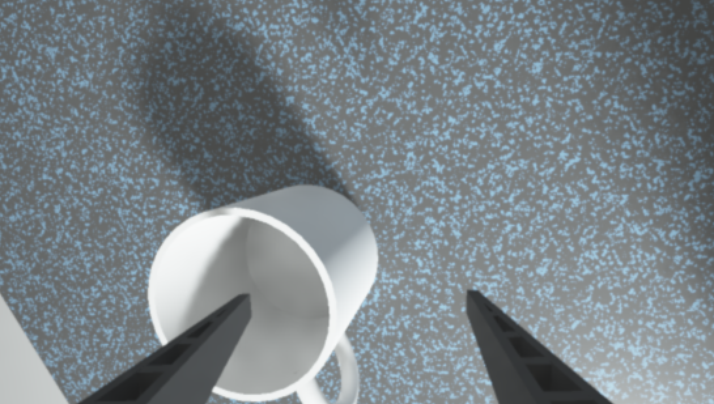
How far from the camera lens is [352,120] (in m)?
0.255

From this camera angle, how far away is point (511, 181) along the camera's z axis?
23.8 cm

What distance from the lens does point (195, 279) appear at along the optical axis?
230 mm

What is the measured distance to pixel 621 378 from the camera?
0.239 m

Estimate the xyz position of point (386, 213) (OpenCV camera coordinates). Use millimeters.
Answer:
(19, 7, 258)

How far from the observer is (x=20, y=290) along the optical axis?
33.3cm

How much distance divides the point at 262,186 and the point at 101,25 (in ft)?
0.467

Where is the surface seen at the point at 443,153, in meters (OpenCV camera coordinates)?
(0.051, -0.027, 0.245)

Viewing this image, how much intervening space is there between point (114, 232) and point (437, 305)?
0.221m

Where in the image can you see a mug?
(275, 290)

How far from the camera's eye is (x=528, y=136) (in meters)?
0.232

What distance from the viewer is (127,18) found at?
0.918 ft

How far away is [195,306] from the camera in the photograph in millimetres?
227
